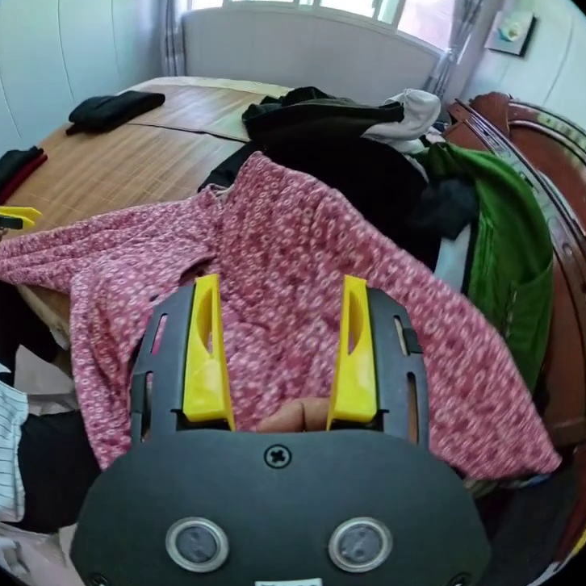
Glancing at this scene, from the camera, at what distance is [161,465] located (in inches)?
1.54

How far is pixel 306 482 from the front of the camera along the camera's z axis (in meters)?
0.040

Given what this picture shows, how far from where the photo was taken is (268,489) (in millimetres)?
38

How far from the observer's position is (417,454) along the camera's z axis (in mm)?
43

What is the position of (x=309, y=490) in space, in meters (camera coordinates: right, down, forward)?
(0.004, 0.043, 0.038)

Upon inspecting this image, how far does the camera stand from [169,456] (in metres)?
0.041

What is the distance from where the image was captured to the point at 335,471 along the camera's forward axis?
41mm

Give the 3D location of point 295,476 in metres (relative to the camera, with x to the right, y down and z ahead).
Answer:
(0.001, 0.041, 0.041)

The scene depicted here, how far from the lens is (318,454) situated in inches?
1.77

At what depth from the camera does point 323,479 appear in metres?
0.040

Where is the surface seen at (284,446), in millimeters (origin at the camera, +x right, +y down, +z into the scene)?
(-2, 36, 46)

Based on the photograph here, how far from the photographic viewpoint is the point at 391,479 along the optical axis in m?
0.039
